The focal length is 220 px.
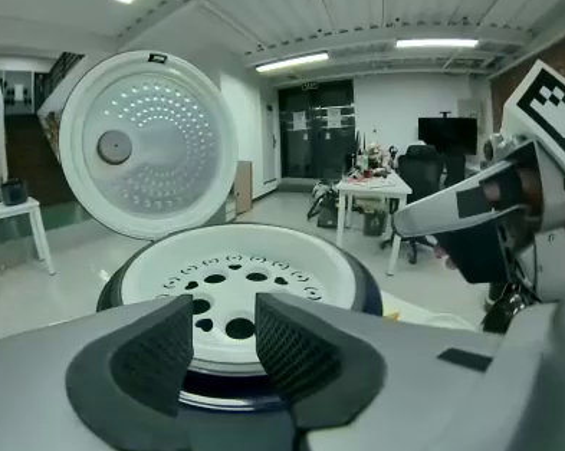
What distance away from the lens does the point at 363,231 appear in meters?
2.862

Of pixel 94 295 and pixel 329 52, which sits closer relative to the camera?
pixel 94 295

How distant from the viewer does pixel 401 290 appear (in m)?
1.734

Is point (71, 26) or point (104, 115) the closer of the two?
point (104, 115)

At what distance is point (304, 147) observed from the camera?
477.9 cm

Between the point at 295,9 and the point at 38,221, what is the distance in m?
3.726

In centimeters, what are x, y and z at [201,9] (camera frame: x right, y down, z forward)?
(-76.4, -246.0, 161.6)

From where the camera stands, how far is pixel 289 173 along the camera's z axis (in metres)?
5.116

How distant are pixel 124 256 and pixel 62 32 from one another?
287.6 centimetres

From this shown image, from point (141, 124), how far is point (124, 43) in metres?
3.157

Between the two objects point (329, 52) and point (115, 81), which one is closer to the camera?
point (115, 81)

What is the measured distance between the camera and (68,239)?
1977mm

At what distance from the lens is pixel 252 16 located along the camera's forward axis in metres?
2.002

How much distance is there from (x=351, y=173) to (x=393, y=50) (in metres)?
2.804

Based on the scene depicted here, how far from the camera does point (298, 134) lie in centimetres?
468.8

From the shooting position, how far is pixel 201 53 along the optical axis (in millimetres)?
2623

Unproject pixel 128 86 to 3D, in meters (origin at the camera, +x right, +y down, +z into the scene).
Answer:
(-0.186, -0.174, 0.191)
